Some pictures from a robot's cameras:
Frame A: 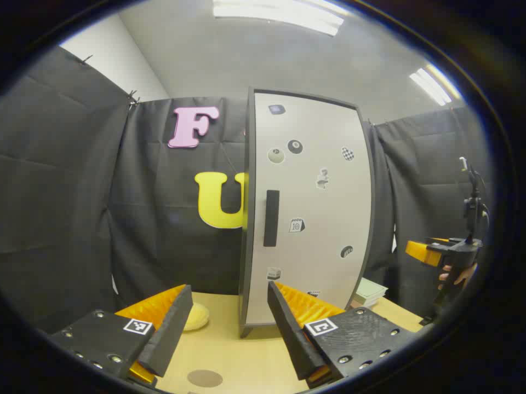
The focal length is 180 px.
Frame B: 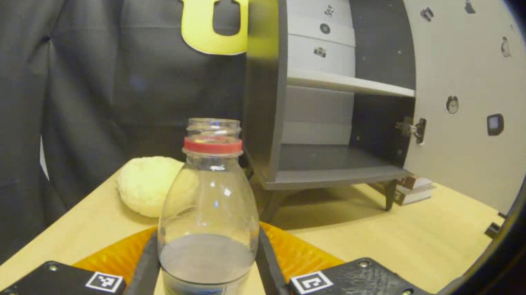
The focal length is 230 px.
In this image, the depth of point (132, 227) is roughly 13.9 inches.
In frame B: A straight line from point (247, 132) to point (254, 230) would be 19.4 inches long.
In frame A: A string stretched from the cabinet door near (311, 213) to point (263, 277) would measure 8.7 inches.
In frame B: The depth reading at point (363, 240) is 16.4 inches.
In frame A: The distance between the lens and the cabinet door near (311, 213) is 17.2 inches.
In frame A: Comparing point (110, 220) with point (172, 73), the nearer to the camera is point (110, 220).
